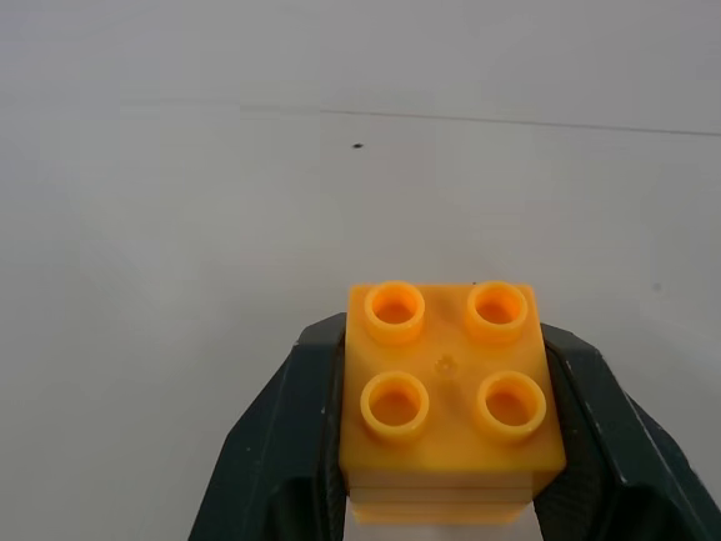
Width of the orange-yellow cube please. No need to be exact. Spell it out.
Three centimetres.
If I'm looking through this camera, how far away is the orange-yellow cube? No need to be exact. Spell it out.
Seven centimetres.
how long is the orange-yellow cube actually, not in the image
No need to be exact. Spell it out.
Four centimetres.
